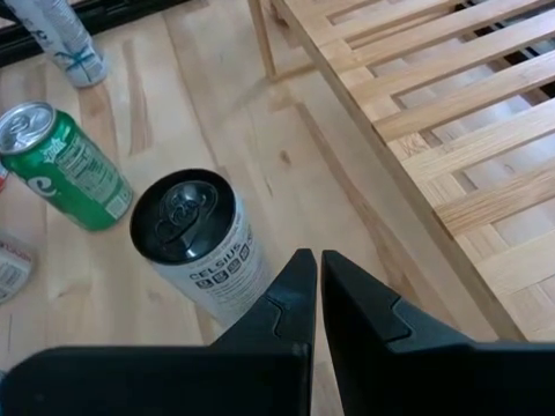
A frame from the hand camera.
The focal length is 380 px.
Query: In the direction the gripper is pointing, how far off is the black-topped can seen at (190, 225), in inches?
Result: 2.9 inches
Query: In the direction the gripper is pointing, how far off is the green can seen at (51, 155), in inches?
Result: 7.5 inches
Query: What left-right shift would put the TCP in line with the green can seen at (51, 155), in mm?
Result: Left 198 millimeters
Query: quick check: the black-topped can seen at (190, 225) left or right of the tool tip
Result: Left
